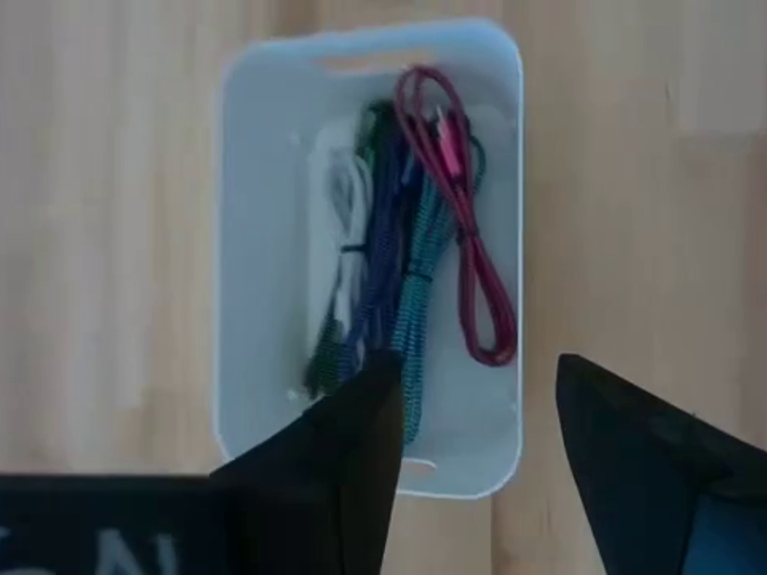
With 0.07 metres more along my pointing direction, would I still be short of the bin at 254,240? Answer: yes
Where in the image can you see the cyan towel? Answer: not found
